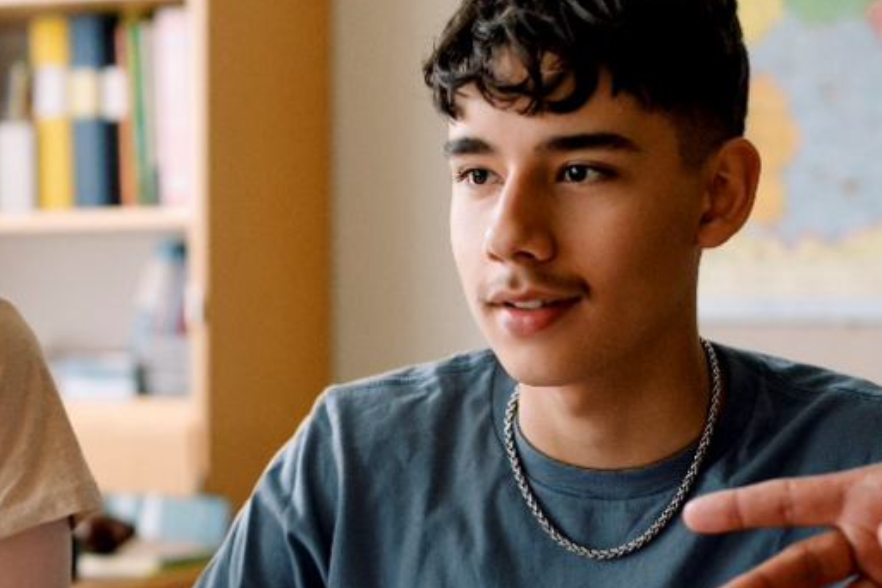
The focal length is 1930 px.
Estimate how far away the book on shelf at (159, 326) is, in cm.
354.3
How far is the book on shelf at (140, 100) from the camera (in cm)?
340.8
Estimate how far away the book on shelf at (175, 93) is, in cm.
336.5
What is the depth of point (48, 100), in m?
3.49
